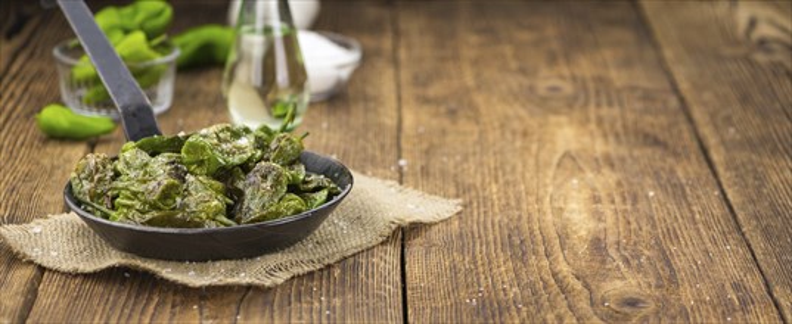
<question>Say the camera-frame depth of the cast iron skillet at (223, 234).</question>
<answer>Roughly 1.225 meters</answer>
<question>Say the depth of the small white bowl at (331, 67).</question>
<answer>Roughly 1.684 meters</answer>
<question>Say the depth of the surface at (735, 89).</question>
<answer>Roughly 1.763 meters</answer>
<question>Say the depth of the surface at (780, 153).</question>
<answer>Roughly 1.574 meters</answer>
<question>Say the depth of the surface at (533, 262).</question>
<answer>Roughly 1.307 meters</answer>
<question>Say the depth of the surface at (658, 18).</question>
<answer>Roughly 2.046 meters</answer>
